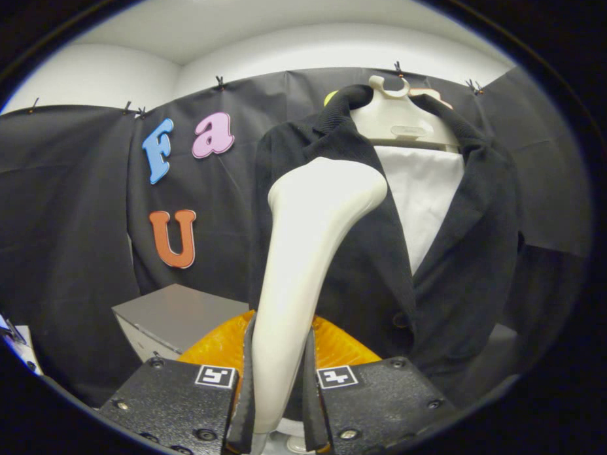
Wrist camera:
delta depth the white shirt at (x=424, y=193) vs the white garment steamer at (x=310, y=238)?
about 85 mm
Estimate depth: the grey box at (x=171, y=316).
about 438 mm
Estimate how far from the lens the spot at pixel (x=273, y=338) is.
about 100 mm
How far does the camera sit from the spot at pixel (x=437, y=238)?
about 194 mm
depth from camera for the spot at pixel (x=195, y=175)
about 740 mm
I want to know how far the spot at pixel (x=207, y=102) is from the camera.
about 699 mm
